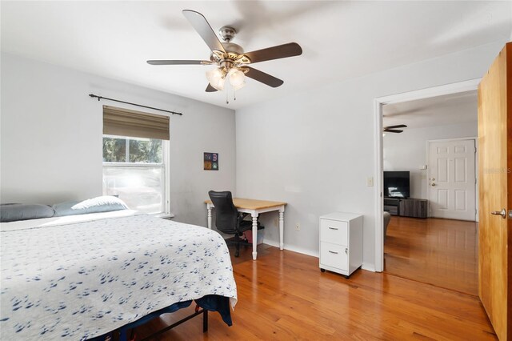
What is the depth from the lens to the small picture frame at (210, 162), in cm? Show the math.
Opposite edges: (211, 152), (211, 170)
True size parallel to the image plane ≈ 32.5 cm
Size in the image = 170 - 152 = 18 px
Focal length ≈ 240 px
Distance from the camera = focal length × true size / size in the image = 240 × 32.5 / 18 = 433.3 cm
